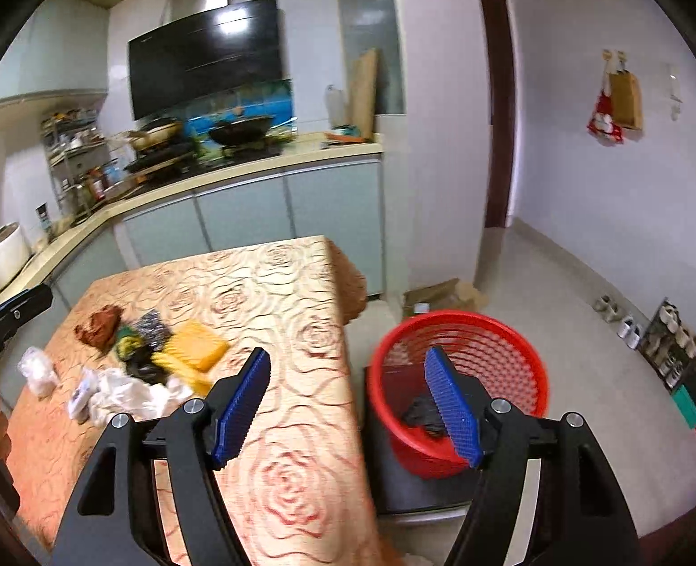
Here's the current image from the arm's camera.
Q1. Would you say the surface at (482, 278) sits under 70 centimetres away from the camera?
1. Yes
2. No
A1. 2

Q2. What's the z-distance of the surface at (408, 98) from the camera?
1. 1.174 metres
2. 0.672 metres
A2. 2

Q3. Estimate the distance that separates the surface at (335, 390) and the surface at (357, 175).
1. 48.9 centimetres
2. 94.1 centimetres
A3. 2

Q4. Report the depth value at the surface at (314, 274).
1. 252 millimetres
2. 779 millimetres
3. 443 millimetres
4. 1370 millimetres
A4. 3

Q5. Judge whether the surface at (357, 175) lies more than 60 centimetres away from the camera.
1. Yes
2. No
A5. 1

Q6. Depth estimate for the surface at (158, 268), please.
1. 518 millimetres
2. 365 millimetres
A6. 1

